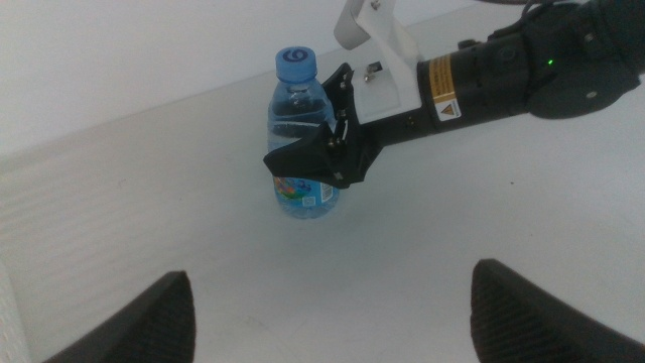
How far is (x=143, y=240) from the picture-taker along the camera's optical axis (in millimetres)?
451

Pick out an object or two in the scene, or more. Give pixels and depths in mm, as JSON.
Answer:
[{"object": "blue cap", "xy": [296, 65], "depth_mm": 350}]

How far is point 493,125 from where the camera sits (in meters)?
0.555

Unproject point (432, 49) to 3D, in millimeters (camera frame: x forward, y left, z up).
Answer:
(705, -170, 202)

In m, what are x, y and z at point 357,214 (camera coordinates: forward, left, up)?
(0.462, -0.036, -0.033)

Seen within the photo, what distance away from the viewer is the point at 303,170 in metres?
0.367

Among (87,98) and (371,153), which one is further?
(87,98)

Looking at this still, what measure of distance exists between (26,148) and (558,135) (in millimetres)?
633

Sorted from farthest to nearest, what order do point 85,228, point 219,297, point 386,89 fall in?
point 85,228, point 219,297, point 386,89

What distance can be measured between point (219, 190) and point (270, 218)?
0.076 meters

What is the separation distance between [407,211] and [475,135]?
0.499 ft

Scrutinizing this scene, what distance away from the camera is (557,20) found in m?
0.286

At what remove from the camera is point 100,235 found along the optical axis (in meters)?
0.460

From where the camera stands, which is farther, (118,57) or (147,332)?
(118,57)

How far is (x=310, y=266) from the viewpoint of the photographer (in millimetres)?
416

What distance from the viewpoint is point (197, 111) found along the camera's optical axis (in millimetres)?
618

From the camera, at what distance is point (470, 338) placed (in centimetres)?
35.5

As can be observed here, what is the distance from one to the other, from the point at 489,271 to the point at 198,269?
0.354m
